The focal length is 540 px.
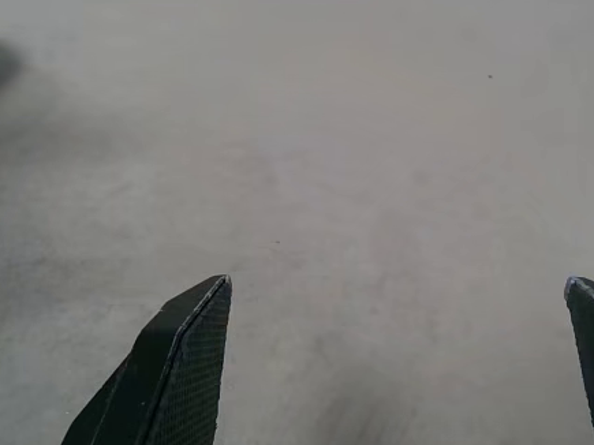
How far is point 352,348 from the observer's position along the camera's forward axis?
6.25 inches

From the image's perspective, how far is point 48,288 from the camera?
0.180 metres

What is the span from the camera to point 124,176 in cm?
21.7

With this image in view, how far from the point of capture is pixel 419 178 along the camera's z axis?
21.0cm

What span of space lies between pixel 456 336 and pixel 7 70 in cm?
25.3

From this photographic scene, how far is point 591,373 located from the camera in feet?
0.289

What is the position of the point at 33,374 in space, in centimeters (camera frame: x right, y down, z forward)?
(-7.5, 4.3, 15.9)

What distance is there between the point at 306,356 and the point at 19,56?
0.762 ft

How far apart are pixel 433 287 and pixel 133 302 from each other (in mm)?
96

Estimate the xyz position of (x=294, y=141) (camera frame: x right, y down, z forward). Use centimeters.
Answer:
(-0.1, -3.4, 22.9)

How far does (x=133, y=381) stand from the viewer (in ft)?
0.236

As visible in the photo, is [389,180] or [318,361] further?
[389,180]

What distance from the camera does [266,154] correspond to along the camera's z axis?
22.4cm

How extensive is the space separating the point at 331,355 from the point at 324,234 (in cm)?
4.9

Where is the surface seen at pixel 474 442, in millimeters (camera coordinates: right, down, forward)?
(46, 57, 135)

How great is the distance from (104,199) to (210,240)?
48 mm

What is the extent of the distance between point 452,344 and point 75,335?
0.113 metres

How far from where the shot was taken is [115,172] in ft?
0.720

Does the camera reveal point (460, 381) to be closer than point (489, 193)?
Yes

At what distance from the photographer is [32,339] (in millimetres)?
167

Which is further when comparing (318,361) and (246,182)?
(246,182)
